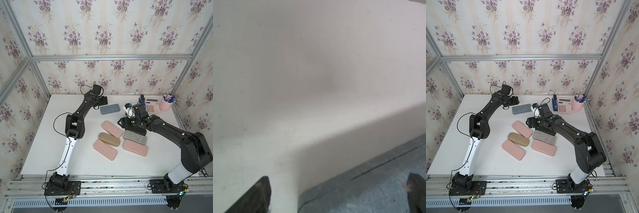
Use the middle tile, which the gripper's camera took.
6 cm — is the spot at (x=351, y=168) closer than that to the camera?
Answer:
No.
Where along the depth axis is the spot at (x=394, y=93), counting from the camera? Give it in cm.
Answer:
16.5 cm.
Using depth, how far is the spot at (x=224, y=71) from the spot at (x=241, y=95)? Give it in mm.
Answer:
21 mm.
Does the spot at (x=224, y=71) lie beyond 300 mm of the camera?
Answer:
No.
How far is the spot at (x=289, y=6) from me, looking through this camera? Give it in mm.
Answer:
146 mm.
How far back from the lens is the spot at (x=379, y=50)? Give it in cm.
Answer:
16.2 cm.
